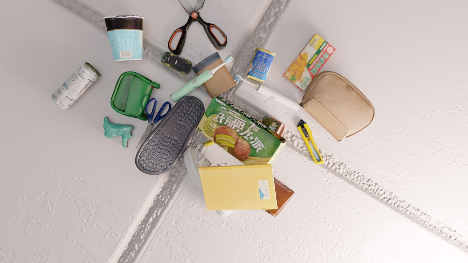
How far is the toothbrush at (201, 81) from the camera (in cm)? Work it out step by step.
Edges: (171, 99), (233, 57)
Actual size across the view ≈ 21.6 cm
Size in pixels = √((233 − 171)² + (99 − 57)²) = 75 px
Focal length ≈ 340 px
Depth = focal length × actual size ÷ size in pixels = 340 × 21.6 ÷ 75 = 97.9 cm
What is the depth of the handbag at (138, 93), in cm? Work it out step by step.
Edges: (142, 75), (125, 115)
Actual size across the view ≈ 12.8 cm
Size in pixels = √((142 − 125)² + (115 − 75)²) = 43 px
Depth = focal length × actual size ÷ size in pixels = 340 × 12.8 ÷ 43 = 101.2 cm
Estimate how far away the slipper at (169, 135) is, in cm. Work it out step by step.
Edges: (199, 99), (144, 172)
Actual size across the view ≈ 27.3 cm
Size in pixels = √((199 − 144)² + (172 − 99)²) = 91 px
Depth = focal length × actual size ÷ size in pixels = 340 × 27.3 ÷ 91 = 102.0 cm
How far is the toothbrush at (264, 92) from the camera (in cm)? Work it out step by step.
Edges: (234, 76), (299, 107)
Actual size across the view ≈ 21.8 cm
Size in pixels = √((299 − 234)² + (107 − 76)²) = 72 px
Depth = focal length × actual size ÷ size in pixels = 340 × 21.8 ÷ 72 = 102.9 cm
